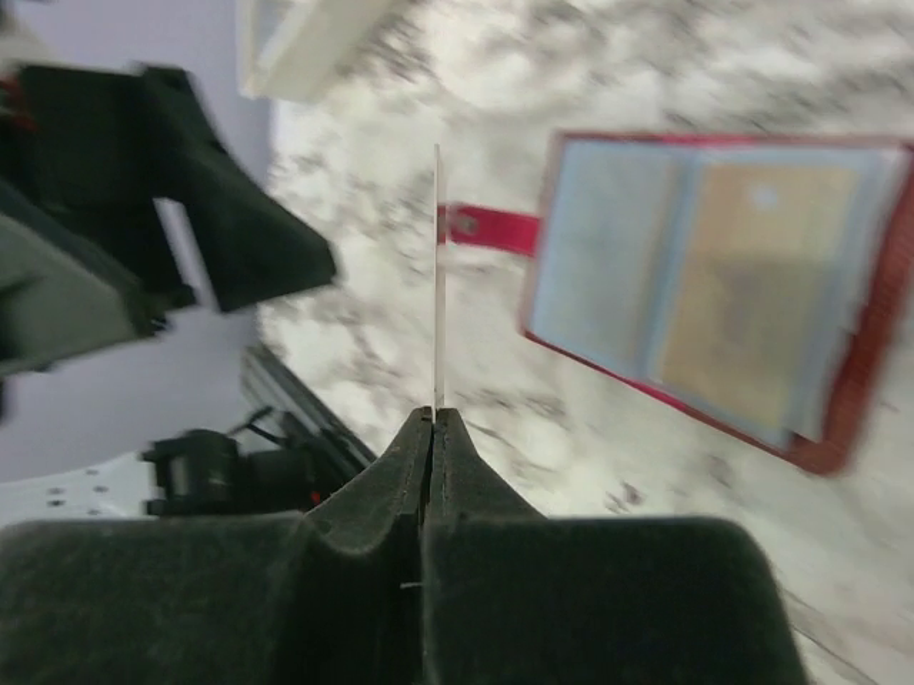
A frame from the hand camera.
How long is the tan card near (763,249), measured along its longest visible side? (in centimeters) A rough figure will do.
9cm.
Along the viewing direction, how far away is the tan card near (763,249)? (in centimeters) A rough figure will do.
19cm.
